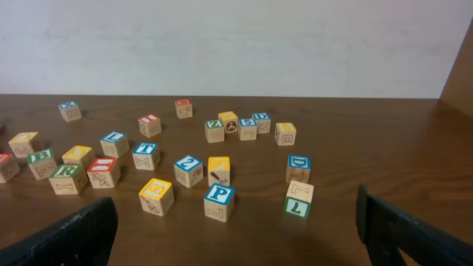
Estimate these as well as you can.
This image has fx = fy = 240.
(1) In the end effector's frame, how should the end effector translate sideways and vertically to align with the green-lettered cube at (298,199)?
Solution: Right: 7.8 centimetres, then down: 12.5 centimetres.
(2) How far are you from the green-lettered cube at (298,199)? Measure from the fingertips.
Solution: Roughly 21.7 centimetres.
